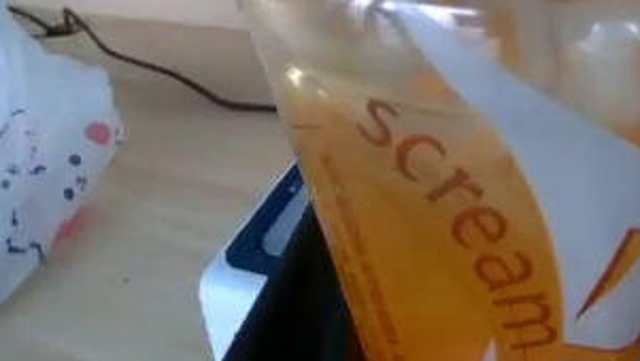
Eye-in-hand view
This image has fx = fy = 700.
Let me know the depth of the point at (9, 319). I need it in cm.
~40.3 centimeters.

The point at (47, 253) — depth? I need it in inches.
~17.6 inches.

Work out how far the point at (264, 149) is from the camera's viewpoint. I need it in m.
~0.506 meters.

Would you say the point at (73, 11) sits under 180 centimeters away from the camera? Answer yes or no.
Yes.

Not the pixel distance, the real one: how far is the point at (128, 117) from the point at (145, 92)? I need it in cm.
~4.3 centimeters.

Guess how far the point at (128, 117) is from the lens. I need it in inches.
~23.1 inches.

